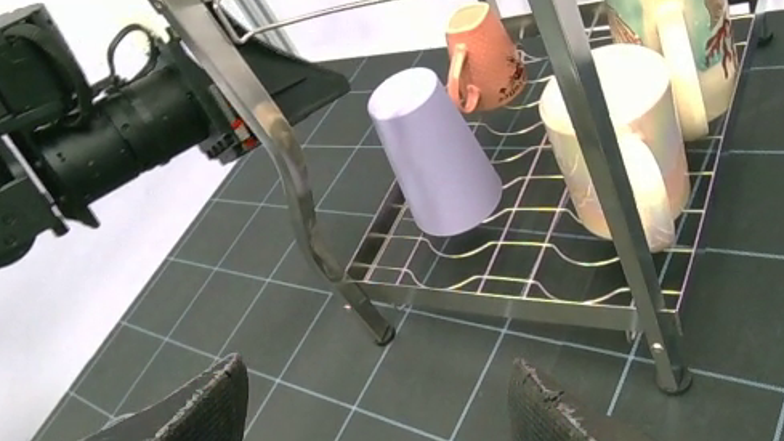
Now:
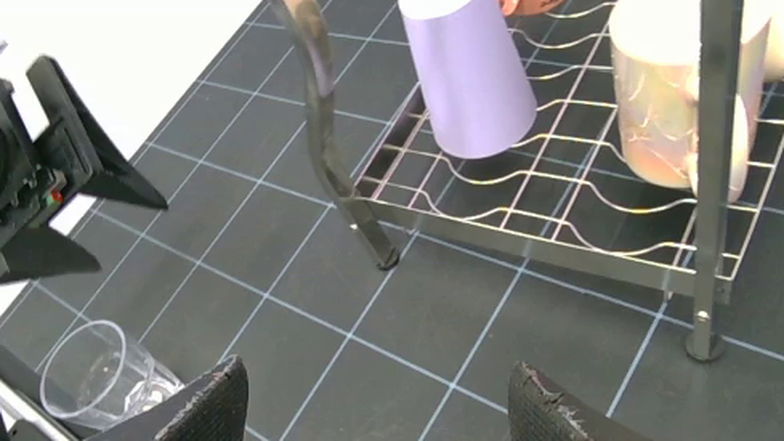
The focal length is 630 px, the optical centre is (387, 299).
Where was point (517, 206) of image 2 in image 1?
[490, 272]
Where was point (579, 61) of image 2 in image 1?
[535, 143]
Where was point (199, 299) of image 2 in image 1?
hidden
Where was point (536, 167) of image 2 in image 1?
[505, 237]
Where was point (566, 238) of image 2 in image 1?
[536, 294]
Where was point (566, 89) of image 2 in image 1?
[526, 167]
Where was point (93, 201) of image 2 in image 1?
[123, 313]
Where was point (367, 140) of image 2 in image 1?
[361, 233]
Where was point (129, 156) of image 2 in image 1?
[153, 270]
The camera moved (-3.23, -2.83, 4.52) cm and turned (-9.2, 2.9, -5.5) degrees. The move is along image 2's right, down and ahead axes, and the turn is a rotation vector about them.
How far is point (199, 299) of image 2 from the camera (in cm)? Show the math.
In image 1: hidden, so can't triangulate
Depth by eye ≈ 61.2 cm
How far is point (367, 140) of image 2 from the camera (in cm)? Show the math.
In image 1: (361, 233)
Lens distortion: small
Corrected for the turn = (361, 233) rotated by (9.2, -2.9, 5.5) degrees = (339, 124)
Shift in x = 339 − 367 = -28 px
Pixels from centre = 339 − 387 = -48 px
Depth = (focal length × move right − pixels from centre × move ahead) / shift = (630 × (-3.23) − (-48) × 4.52) / (-28) = (-2034.9 − (-216.96)) / (-28) = -1817.94 / (-28) = 64.9 cm
